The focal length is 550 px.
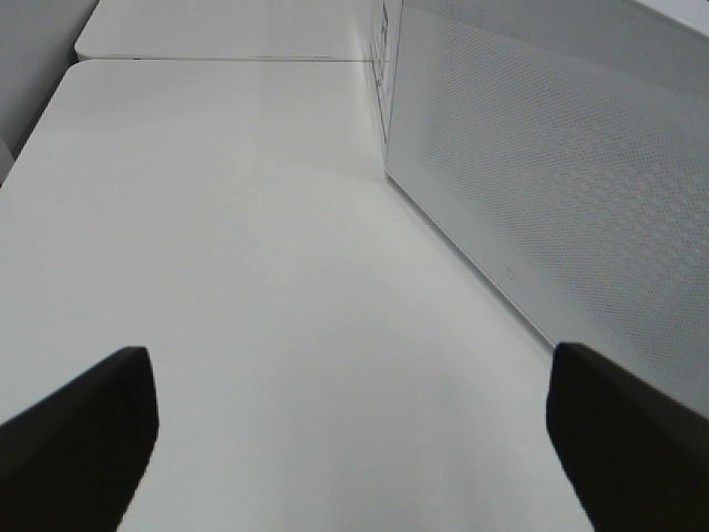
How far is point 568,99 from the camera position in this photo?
31.6 cm

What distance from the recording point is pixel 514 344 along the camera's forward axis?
414 mm

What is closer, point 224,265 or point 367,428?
point 367,428

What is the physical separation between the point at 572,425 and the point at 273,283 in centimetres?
35.8

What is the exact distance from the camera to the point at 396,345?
41.1cm

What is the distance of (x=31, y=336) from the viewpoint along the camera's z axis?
41.2cm

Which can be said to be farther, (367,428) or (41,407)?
(367,428)

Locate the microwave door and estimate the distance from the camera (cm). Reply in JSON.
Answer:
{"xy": [554, 166], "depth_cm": 34.3}

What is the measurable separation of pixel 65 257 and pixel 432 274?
310mm

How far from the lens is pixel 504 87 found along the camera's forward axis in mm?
358

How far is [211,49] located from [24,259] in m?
0.370

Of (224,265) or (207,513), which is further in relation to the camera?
(224,265)

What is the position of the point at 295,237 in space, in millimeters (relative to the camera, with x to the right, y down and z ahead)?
(-51, -4, 486)

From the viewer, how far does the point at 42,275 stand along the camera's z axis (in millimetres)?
453

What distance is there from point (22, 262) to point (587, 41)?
1.486 ft

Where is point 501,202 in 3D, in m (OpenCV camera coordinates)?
(0.109, -0.029, 0.400)

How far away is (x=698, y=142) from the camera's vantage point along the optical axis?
25.8 centimetres

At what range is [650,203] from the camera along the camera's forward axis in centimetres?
29.2
